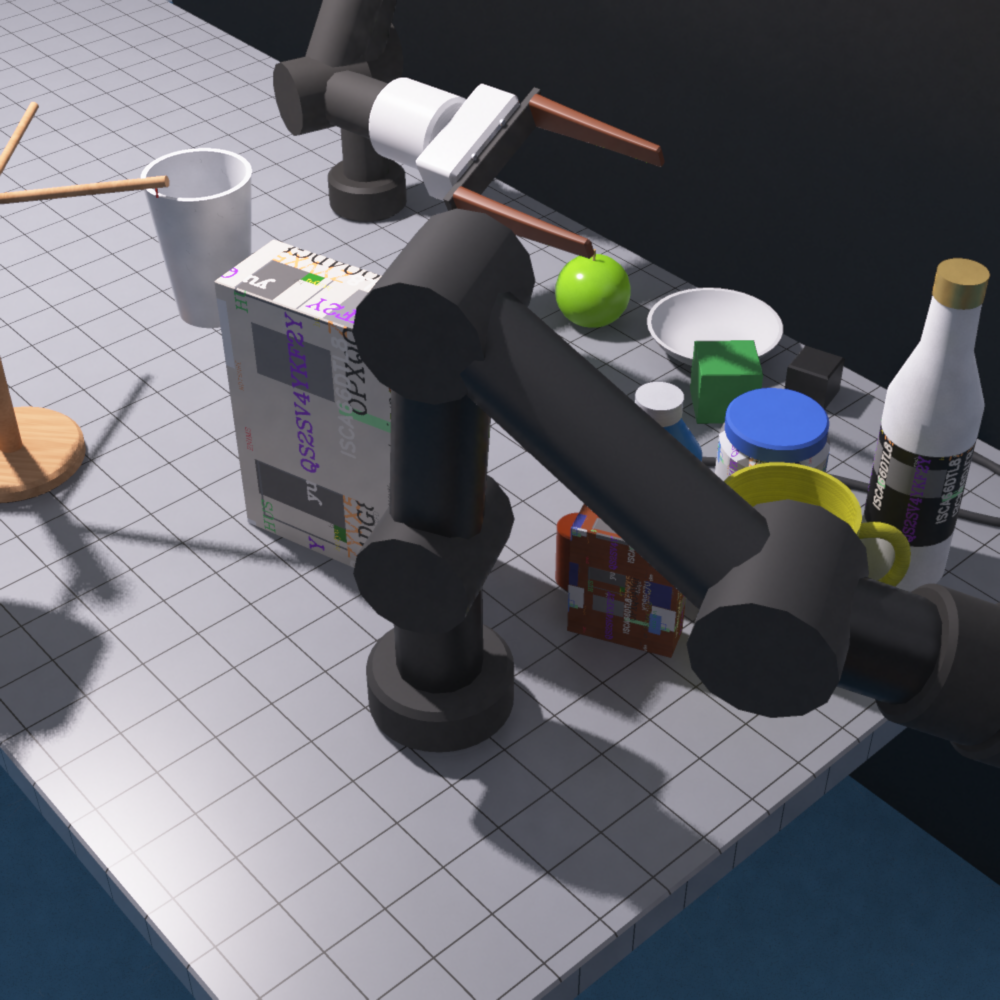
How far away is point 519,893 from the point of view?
0.86 metres

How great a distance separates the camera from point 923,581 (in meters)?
1.04

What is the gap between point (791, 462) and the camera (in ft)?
3.33

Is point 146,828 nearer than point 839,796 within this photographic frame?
Yes

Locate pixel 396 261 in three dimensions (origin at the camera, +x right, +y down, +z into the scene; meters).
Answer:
(-0.051, -0.116, 0.758)

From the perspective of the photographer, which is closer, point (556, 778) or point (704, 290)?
point (556, 778)

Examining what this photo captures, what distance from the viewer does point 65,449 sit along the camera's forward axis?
1.14 meters

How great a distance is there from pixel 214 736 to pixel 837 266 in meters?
0.89

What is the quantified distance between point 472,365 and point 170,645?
0.36m

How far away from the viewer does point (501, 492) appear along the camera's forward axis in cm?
89.0

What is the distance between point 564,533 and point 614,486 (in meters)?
0.30

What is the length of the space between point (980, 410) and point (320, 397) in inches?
16.23

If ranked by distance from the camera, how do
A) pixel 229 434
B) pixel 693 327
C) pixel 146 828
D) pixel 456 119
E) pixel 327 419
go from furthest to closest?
1. pixel 693 327
2. pixel 229 434
3. pixel 456 119
4. pixel 327 419
5. pixel 146 828

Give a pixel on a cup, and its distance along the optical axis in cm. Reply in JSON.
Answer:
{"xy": [201, 225], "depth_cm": 99.6}

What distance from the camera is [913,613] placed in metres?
0.71

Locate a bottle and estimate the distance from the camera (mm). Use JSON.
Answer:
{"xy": [929, 431], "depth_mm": 959}

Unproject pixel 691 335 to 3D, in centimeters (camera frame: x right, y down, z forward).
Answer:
(15.7, -13.5, 127.4)

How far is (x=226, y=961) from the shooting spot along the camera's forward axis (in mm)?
824

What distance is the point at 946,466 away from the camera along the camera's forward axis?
0.97 m
